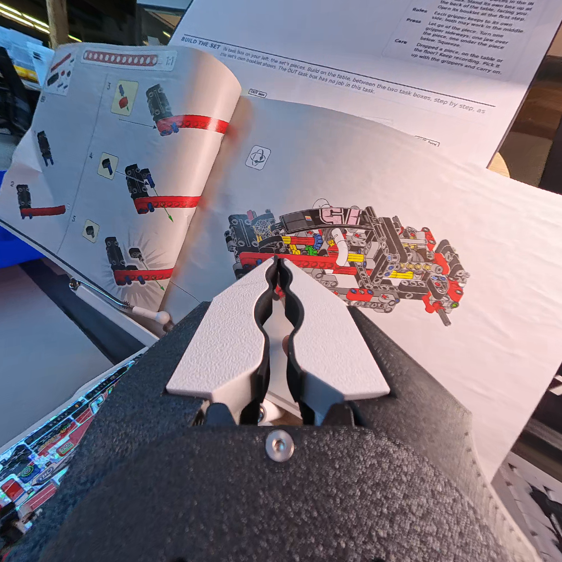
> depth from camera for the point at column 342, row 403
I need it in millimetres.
61 mm
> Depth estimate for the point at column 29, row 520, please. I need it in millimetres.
193 mm
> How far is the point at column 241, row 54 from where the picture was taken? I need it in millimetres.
197 mm
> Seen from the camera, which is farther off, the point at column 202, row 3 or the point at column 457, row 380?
The point at column 202, row 3
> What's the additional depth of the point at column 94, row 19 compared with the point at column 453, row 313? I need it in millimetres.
4632 mm
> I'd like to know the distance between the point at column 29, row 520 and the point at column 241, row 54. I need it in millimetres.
422 mm
